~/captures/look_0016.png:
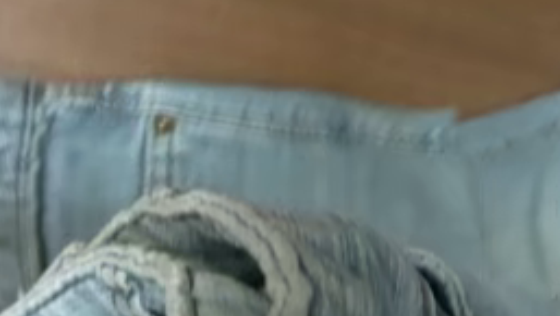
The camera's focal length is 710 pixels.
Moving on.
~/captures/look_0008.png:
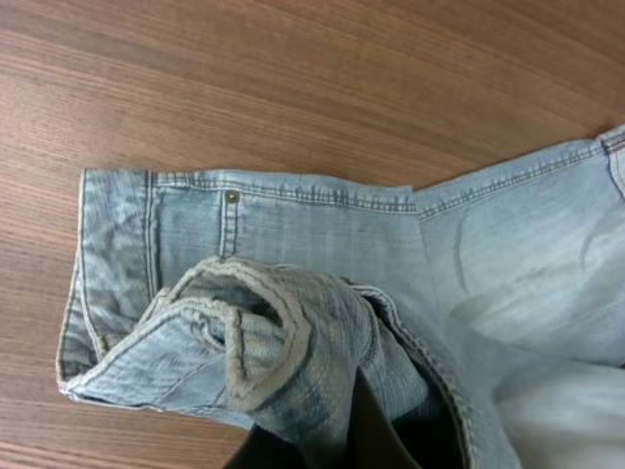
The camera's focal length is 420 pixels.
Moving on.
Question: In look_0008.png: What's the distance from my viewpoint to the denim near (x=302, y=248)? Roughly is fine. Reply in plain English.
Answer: The z-distance from the camera to the denim near (x=302, y=248) is 0.31 metres.

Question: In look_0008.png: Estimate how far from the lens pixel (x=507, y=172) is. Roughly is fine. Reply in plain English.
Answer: The scene depth at pixel (x=507, y=172) is 0.35 metres.

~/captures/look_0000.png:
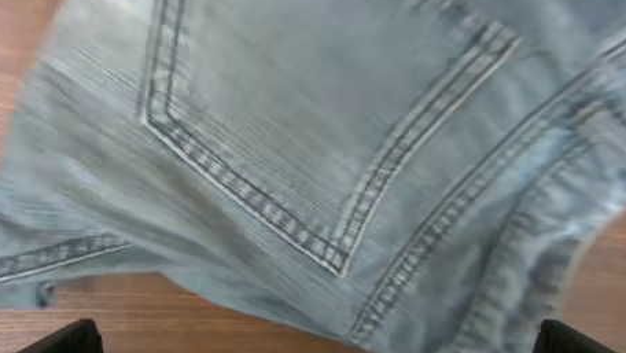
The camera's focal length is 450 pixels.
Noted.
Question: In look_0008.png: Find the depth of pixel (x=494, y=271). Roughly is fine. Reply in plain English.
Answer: The distance from the camera to pixel (x=494, y=271) is 0.34 metres.

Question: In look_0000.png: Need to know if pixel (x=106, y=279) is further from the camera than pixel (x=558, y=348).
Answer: yes

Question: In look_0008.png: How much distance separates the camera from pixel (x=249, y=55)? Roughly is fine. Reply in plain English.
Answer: The z-distance from the camera to pixel (x=249, y=55) is 0.31 metres.

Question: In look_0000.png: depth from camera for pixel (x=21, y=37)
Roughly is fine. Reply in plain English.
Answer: The camera is separated from pixel (x=21, y=37) by 0.20 metres.

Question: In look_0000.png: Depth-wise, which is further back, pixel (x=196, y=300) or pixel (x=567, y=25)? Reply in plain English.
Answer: Comparing how far pixel (x=196, y=300) and pixel (x=567, y=25) are from the camera, the farther is pixel (x=196, y=300).

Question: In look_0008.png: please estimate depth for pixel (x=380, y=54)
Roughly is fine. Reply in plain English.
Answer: The estimated depth of pixel (x=380, y=54) from the camera is 0.33 metres.

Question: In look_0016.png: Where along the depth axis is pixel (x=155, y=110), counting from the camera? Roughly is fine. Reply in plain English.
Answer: Pixel (x=155, y=110) sits 0.31 metres from the camera.

